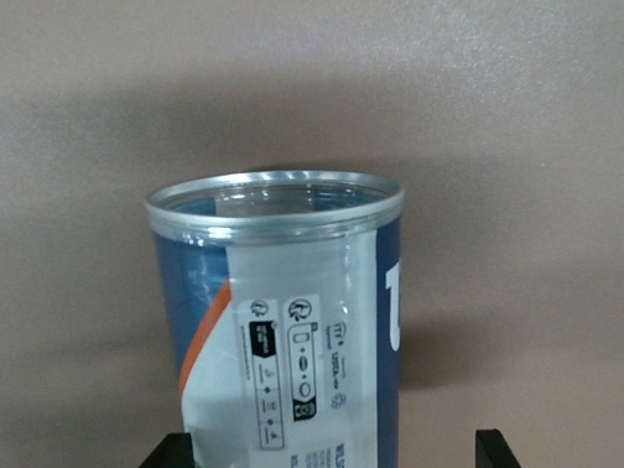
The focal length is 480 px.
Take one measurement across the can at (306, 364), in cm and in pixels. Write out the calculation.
Real span ≈ 6.6 cm
Endpoints: (176, 364), (398, 364)
Span in the image = 398 − 176 = 222 px
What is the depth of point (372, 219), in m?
0.126
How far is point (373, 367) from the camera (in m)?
0.137
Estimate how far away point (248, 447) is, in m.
0.134
